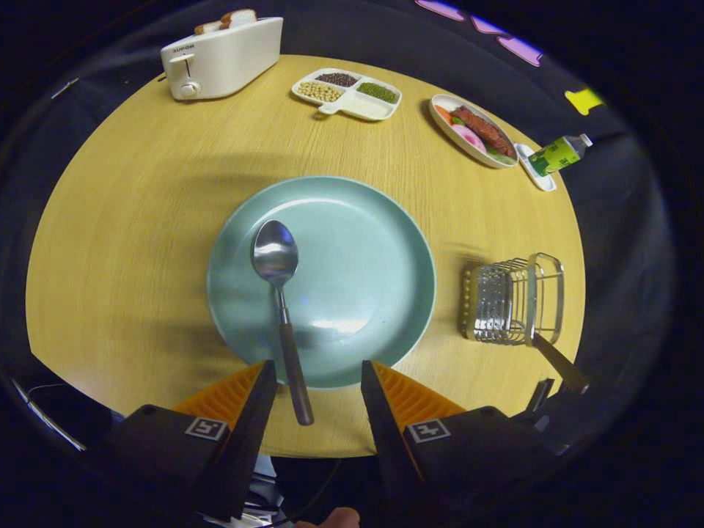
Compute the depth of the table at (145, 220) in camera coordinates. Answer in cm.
~18 centimeters
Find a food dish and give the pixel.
(472, 130)
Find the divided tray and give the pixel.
(347, 94)
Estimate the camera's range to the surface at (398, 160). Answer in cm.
~28 centimeters
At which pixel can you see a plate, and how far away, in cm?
(357, 279), 23 centimeters
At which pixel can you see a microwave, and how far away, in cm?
No microwave in view
